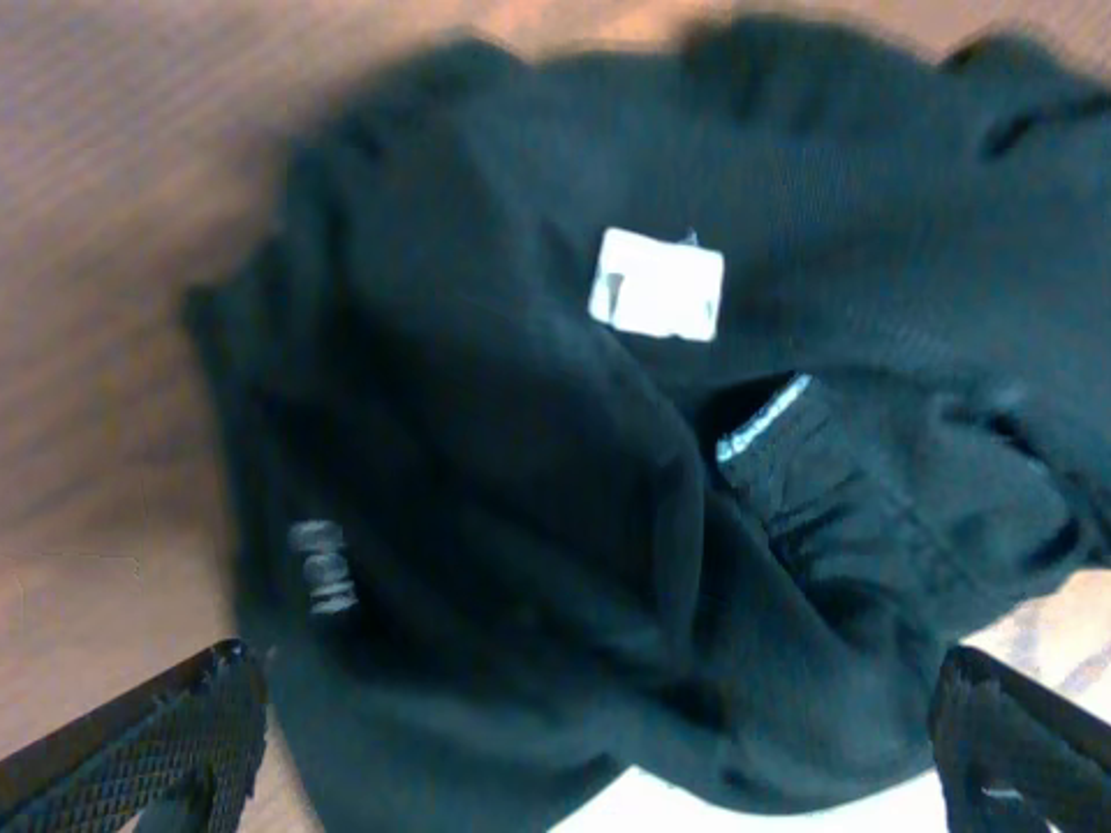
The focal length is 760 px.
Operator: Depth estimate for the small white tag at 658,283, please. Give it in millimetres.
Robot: 184 millimetres.
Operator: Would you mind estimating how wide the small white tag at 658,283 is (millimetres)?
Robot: 31 millimetres.
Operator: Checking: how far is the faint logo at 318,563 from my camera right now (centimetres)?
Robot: 15.6 centimetres.
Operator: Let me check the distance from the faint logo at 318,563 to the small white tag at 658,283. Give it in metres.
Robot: 0.101 metres.
